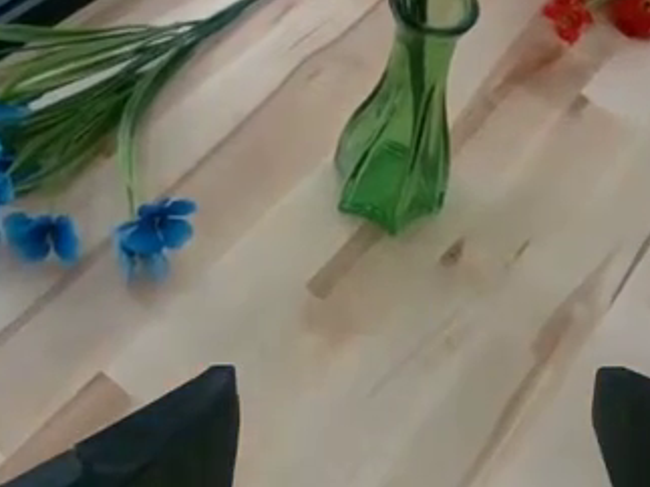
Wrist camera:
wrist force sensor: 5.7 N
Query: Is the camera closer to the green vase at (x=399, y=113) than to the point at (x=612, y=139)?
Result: yes
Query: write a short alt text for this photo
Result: a robot gripper hovers over a wooden surface with a glass vase and some blue and red flowers.
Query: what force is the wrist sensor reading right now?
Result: 5.7 N
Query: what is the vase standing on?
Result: a light wooden surface
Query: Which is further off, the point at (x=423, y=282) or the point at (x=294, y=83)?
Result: the point at (x=294, y=83)
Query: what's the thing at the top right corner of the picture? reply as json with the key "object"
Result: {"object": "red flowers"}
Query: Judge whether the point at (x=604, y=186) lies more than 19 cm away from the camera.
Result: yes
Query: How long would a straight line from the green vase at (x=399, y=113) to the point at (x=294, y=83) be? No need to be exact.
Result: roughly 12 cm
